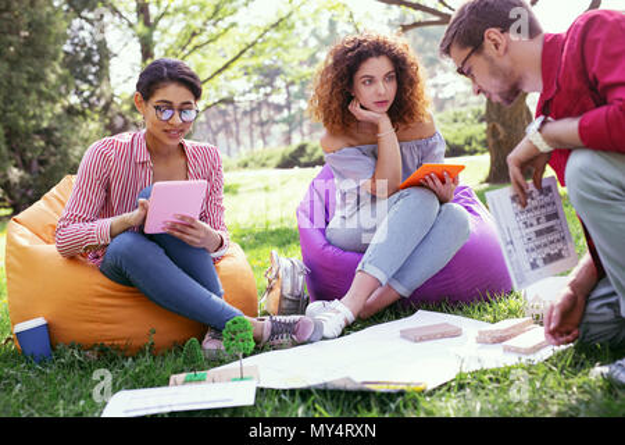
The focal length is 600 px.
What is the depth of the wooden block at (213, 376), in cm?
185.8
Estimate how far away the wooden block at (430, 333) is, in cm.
222.7
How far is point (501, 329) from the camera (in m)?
2.119
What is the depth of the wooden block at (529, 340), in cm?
197.5
